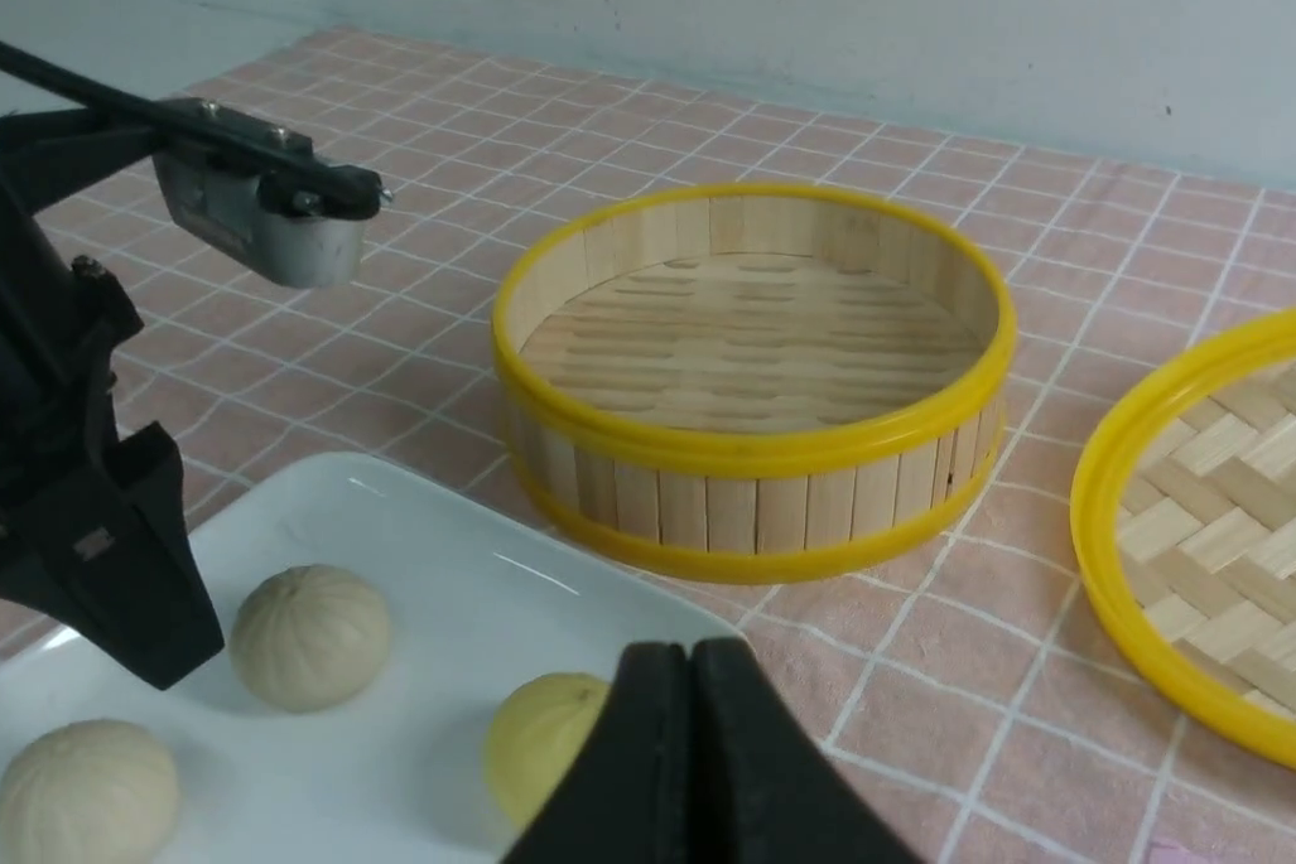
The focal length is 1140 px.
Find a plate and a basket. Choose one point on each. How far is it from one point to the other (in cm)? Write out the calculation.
Plate: pixel (342, 783), depth ≈ 38.4 cm
Basket: pixel (751, 329), depth ≈ 56.2 cm
Offset in the image plane ≈ 22.8 cm
Depth offset = 56.2 - 38.4 = 17.8 cm
Straight-line distance = sqrt(offset in the image plane^2 + depth offset^2) = sqrt(22.8^2 + 17.8^2) = 28.9 cm
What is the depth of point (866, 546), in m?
0.453
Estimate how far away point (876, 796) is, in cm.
37.2
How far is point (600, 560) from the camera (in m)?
0.472
